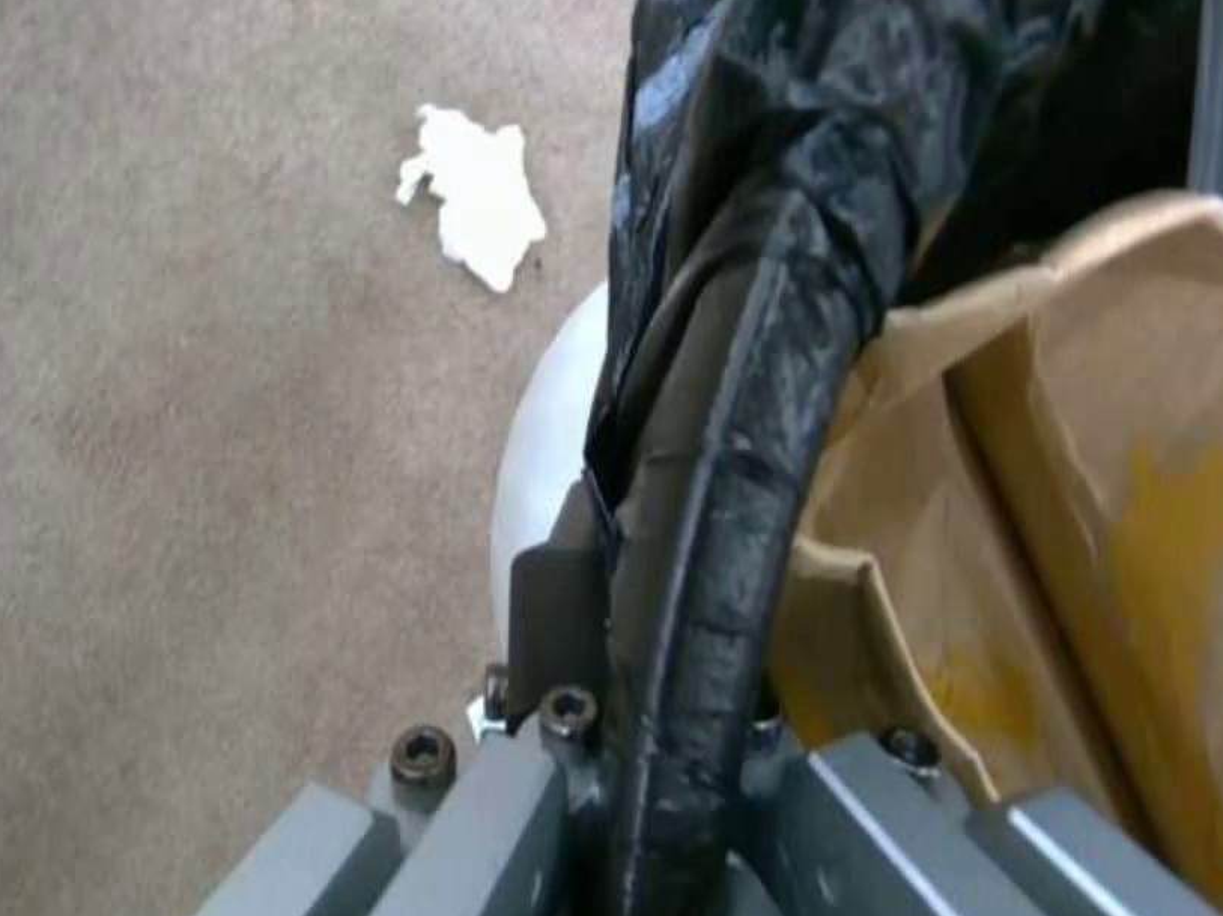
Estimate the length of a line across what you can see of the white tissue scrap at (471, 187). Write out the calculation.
Real size ~ 10.1 cm
Opposite edges: (439, 235), (514, 126)
Apparent size = sqrt((514 - 439)**2 + (235 - 126)**2) = 132 px
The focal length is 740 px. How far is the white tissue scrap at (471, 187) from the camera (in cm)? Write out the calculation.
Depth = focal length * real size / apparent size = 740 * 10.1 / 132 = 56.6 cm
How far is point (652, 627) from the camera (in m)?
0.075
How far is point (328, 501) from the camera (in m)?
0.448
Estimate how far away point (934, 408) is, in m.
0.135
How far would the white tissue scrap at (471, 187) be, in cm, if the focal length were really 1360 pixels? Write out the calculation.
Depth = focal length * real size / apparent size = 1360 * 10.1 / 132 = 104.1 cm
